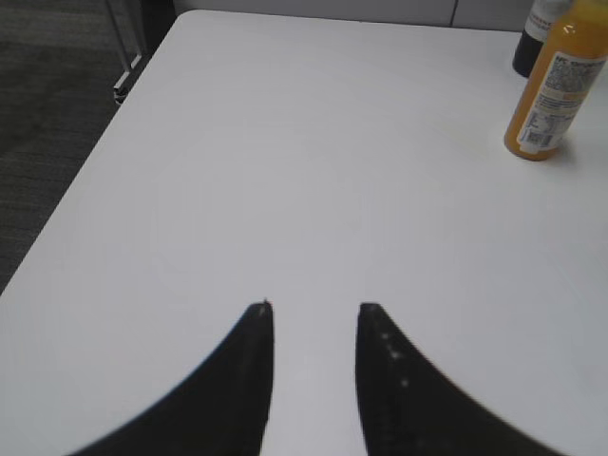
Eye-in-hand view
Prompt: Move the jaws to point at the juice bottle: how far each way, in inches? Format: JSON Positive means right and up.
Response: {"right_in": 8.6, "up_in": 1.3}

Prompt: Report the distance the juice bottle lies ahead of the fingertips along the gripper's heading. I need it in inches. Format: JSON
Response: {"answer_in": 13.1}

